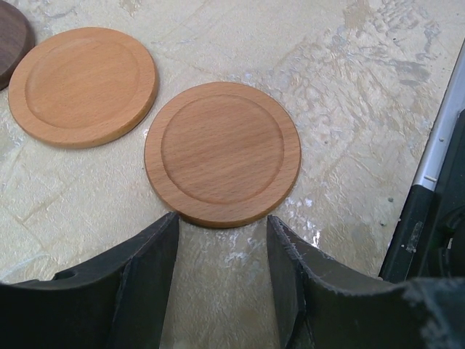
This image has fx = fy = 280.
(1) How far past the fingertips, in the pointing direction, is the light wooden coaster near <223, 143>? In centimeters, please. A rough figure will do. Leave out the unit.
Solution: 4
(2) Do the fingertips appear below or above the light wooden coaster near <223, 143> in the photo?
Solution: below
